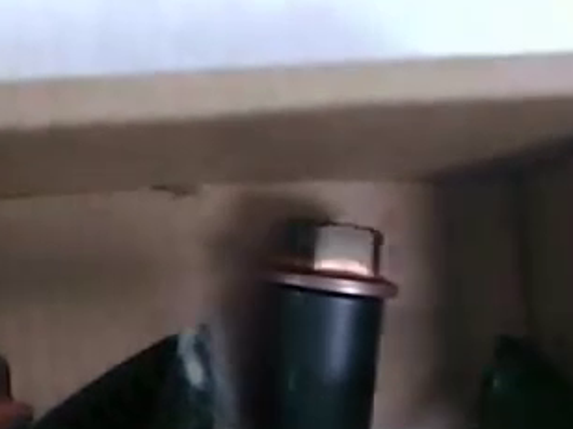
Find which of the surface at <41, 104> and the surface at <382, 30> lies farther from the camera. The surface at <382, 30>.
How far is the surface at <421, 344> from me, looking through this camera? 13.9 cm.
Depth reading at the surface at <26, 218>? 13.1 cm.
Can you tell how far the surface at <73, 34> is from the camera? 13.3 cm.
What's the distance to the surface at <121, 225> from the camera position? 13.3 cm.
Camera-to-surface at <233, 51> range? 13.5 cm.
